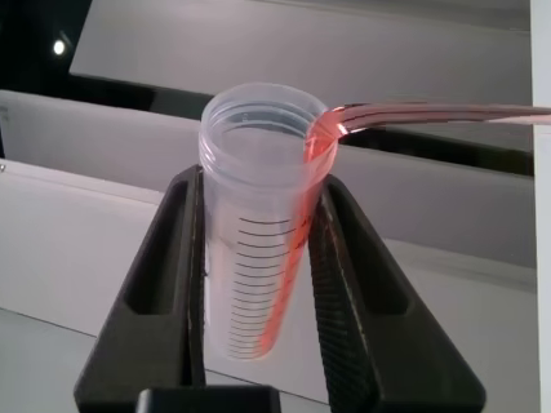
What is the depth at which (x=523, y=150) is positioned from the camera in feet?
4.683

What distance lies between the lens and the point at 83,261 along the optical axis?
977mm

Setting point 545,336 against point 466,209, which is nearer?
point 545,336

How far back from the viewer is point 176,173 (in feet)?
3.700

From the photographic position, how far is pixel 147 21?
1.516 m

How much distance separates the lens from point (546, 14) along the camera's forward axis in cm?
40.3

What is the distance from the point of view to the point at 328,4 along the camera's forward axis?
1.531m

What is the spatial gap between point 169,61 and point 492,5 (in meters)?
1.336

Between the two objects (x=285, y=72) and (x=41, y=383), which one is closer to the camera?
(x=41, y=383)

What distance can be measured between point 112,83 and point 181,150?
65.7 cm

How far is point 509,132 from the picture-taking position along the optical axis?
1.432 metres

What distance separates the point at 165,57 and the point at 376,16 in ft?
2.490

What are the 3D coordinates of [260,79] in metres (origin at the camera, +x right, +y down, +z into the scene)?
(-0.057, -0.449, 1.471)

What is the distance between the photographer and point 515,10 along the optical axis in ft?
5.872

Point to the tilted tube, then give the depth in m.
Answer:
(258, 226), 0.115 m

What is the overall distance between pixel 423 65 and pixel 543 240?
4.204 ft

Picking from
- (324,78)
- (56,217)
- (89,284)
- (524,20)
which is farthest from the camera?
(524,20)

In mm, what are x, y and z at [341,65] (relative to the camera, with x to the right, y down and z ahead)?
(222, -489, 1478)
